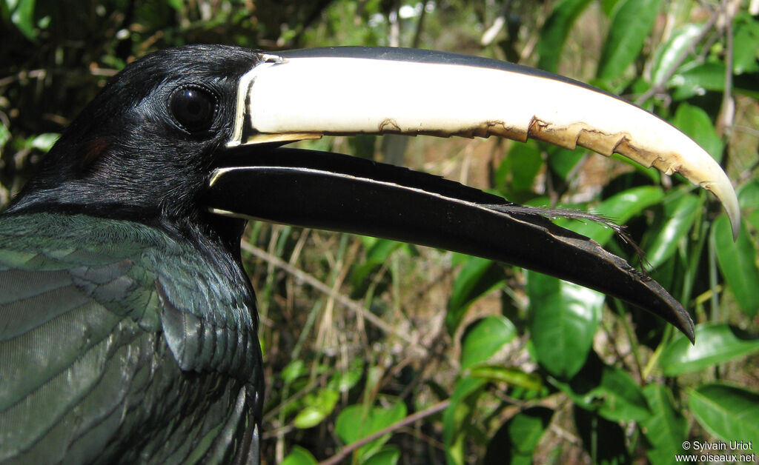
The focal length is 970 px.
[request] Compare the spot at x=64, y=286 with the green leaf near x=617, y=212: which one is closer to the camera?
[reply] The spot at x=64, y=286, I think.
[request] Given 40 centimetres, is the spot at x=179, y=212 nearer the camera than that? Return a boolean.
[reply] true
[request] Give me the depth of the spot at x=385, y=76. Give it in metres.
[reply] Roughly 0.231 metres from the viewpoint.
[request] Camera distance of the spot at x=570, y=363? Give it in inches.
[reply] The camera is 11.6 inches from the spot at x=570, y=363.
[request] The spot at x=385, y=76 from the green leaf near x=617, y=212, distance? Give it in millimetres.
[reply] Estimated: 106 millimetres.
